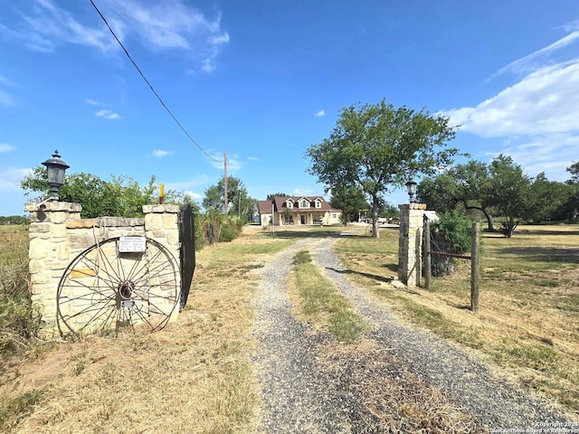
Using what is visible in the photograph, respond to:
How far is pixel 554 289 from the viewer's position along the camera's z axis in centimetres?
668

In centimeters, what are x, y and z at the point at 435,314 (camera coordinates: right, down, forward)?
(244, 162, 471)

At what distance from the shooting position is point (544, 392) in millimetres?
2529

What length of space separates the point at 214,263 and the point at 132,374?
7694 millimetres

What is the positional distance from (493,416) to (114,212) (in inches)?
386

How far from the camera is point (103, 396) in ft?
8.82

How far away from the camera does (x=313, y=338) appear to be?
12.7 ft

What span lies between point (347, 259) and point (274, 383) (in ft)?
30.5

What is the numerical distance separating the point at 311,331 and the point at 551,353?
2868 millimetres

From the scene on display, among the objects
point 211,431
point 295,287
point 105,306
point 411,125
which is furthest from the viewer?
point 411,125

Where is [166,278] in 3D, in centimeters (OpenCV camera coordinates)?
(-201, 101, 459)

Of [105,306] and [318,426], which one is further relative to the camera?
[105,306]

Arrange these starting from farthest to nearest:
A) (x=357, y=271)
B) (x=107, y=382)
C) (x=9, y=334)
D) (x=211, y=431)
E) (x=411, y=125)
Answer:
1. (x=411, y=125)
2. (x=357, y=271)
3. (x=9, y=334)
4. (x=107, y=382)
5. (x=211, y=431)

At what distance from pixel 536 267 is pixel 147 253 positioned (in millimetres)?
11657

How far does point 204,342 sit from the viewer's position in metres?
3.91

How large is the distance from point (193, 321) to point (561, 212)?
52977 mm

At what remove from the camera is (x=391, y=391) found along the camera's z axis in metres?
2.62

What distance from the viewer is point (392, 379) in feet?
9.25

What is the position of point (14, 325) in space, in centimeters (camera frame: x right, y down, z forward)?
(-369, 146, 379)

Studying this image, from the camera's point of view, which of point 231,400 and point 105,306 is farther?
point 105,306

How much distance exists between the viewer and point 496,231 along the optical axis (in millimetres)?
28547

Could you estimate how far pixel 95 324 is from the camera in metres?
4.32

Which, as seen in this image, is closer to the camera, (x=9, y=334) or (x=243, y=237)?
(x=9, y=334)
